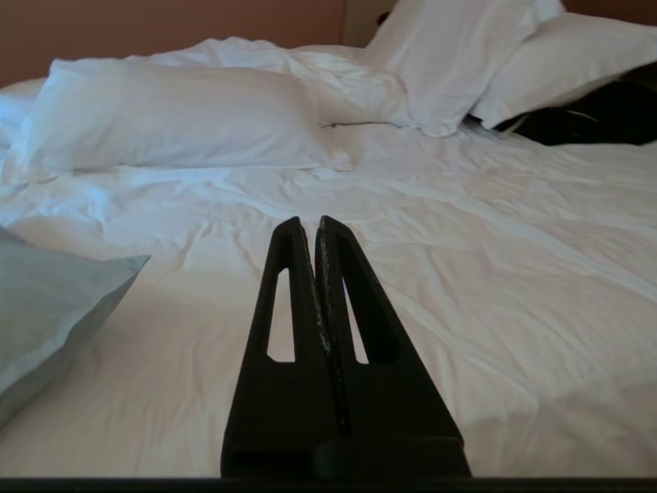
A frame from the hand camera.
[request] Turning the image 90 degrees clockwise, in which half would the plain white pillow @ (586, 48) land, top or bottom?
a: top b: bottom
[reply] b
[request] In normalised coordinates running from -1 at the left edge to +1 at the right edge, is the plump white pillow @ (124, 111)'s horizontal coordinate negative or positive?
a: positive b: negative
[reply] b
